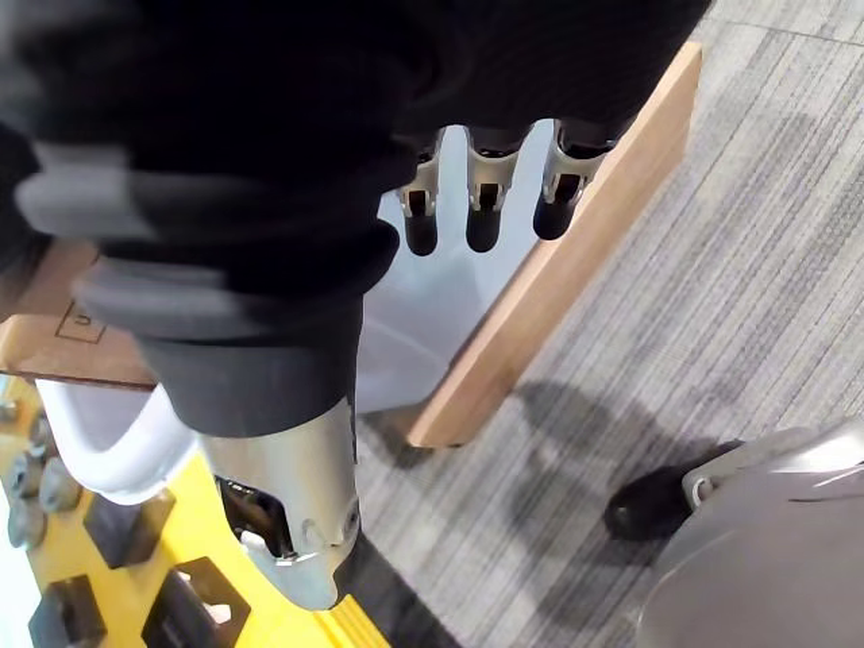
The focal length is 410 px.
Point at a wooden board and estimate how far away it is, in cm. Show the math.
Location: (559, 269)
Opposite edges: (416, 444), (695, 97)
Apparent size = √((695 − 416)² + (444 − 97)²) = 445 px
Physical size ≈ 51.4 cm
Depth = focal length × physical size ÷ apparent size = 410 × 51.4 ÷ 445 = 47.4 cm
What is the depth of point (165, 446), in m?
0.18
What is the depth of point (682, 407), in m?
0.52
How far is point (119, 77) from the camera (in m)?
0.04
